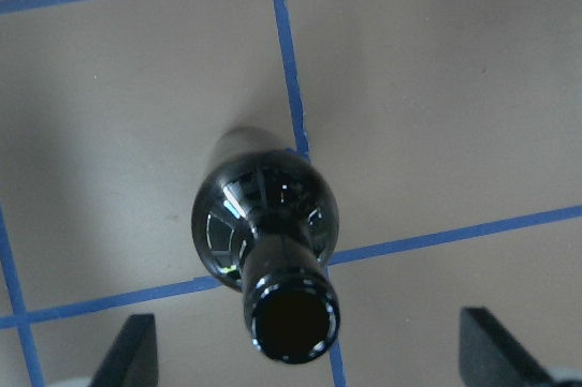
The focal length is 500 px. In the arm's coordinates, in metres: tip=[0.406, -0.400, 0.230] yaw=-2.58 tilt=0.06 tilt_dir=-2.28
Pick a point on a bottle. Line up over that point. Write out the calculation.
Bottle: pixel (263, 216)
Going straight down, the gripper lands at: (305, 321)
Error right in the picture ≈ -0.010 m
Error up in the picture ≈ 0.022 m
Picture right, in the arm's axes = (cos(yaw), sin(yaw)) = (cos(-2.58), sin(-2.58)) = (-0.846, -0.533)
Picture up, in the arm's axes = (-sin(yaw), cos(yaw)) = (0.533, -0.846)
Move = error right * picture right + error up * picture up = -0.010 * (-0.846, -0.533) + 0.022 * (0.533, -0.846) = (0.020, -0.013) m
Goal = tip + move = (0.406, -0.400) + (0.020, -0.013) = (0.426, -0.413) m
Length of the move = sqrt(0.020^2 + (-0.013)^2) = 0.024 m
Already lined up (within 0.02 m)? 0.024 >= 0.02, so no
